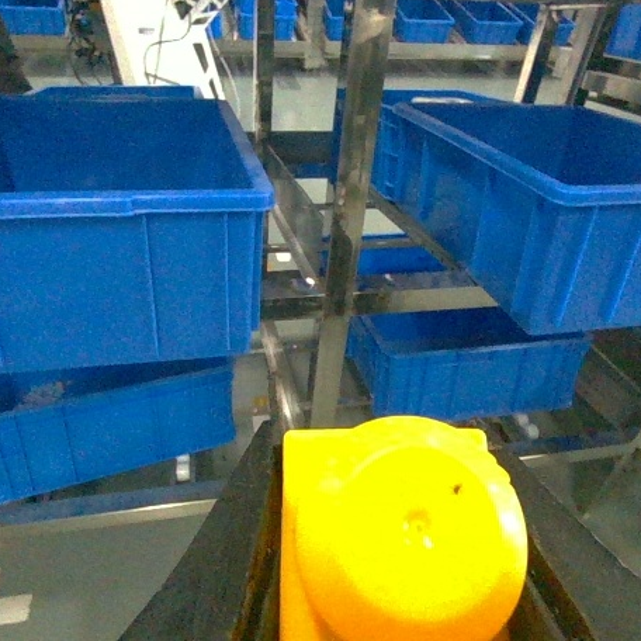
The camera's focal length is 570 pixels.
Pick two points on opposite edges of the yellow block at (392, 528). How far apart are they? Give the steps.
Real size ~ 3.2 cm
Edges: (283, 528), (525, 528)
Apparent size = 525 - 283 = 242 px
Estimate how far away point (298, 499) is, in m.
0.08
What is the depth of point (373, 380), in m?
1.14
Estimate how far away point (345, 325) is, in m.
0.75
